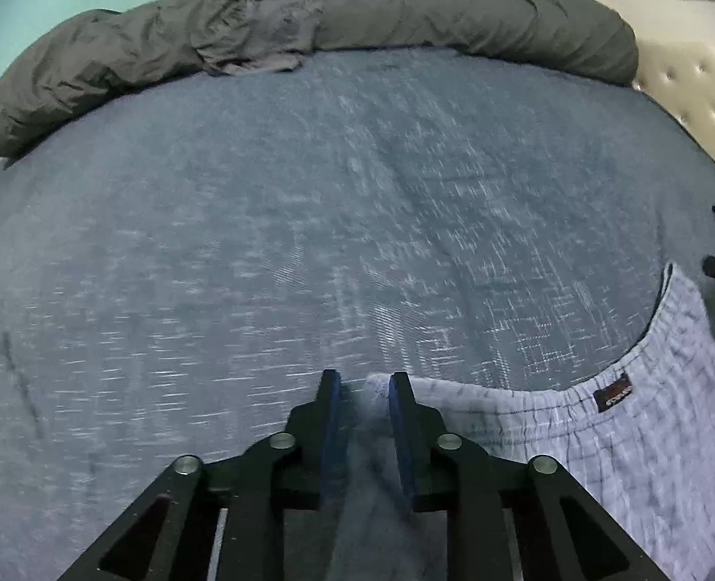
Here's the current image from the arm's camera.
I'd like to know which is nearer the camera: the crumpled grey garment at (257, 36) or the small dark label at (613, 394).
small dark label
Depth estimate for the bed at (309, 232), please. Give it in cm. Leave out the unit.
19.6
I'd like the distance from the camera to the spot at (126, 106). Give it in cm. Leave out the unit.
35.0
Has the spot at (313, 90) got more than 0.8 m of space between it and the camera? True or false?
false
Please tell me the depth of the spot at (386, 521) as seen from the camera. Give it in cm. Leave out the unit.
10.7
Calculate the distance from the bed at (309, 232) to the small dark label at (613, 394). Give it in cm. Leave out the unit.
20.6
